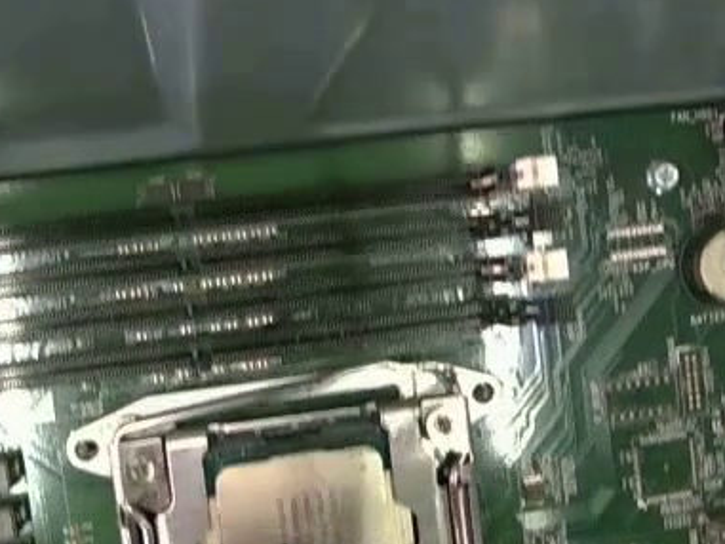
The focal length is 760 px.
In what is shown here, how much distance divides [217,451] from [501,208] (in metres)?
0.086

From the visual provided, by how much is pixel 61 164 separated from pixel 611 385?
0.144 m

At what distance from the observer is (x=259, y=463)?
16.9 cm

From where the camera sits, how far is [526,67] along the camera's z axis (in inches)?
5.53

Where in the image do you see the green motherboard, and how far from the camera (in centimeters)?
(665, 459), 19.8 centimeters

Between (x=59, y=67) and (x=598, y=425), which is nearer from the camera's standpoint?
(x=59, y=67)

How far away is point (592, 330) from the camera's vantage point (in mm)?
194

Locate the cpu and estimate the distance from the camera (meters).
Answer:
(293, 503), 0.170 meters

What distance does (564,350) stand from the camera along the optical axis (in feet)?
0.632

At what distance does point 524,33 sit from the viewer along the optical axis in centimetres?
11.9

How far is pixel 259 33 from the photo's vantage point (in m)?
0.101

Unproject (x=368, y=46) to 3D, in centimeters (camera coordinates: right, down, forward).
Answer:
(0.1, -3.3, 11.4)

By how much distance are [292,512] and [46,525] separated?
57 mm

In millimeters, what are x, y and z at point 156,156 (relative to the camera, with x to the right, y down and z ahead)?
(-47, -27, 171)

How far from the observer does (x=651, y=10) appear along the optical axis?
0.117m

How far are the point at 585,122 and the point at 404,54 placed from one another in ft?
0.287

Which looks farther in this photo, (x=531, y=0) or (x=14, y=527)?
(x=14, y=527)

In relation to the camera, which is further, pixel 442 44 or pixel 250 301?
pixel 250 301

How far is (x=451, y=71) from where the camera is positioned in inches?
5.35
